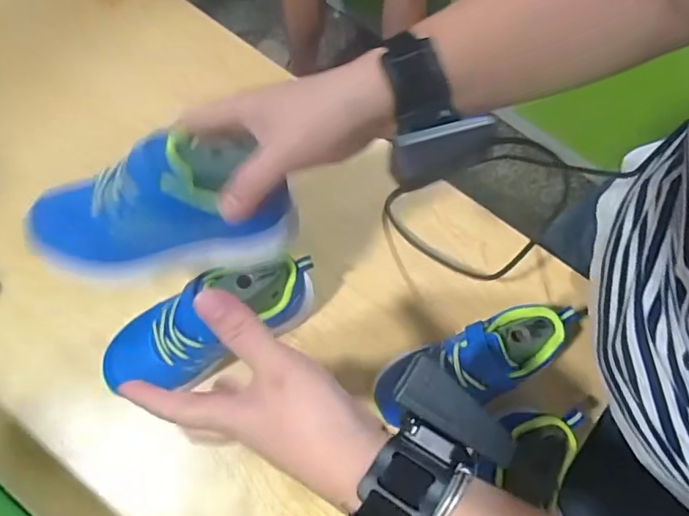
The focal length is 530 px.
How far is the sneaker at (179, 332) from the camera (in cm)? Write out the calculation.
Edge pixels: (106, 384), (313, 264)
Physical size parallel to the image plane ≈ 20.3 cm
Size in pixels = √((313 − 106)² + (384 − 264)²) = 239 px
Distance = focal length × physical size ÷ size in pixels = 530 × 20.3 ÷ 239 = 45.0 cm
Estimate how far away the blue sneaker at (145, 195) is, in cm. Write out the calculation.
Edge pixels: (26, 220), (290, 191)
Physical size parallel to the image plane ≈ 19.0 cm
Size in pixels = √((290 − 26)² + (220 − 191)²) = 266 px
Distance = focal length × physical size ÷ size in pixels = 530 × 19.0 ÷ 266 = 37.9 cm
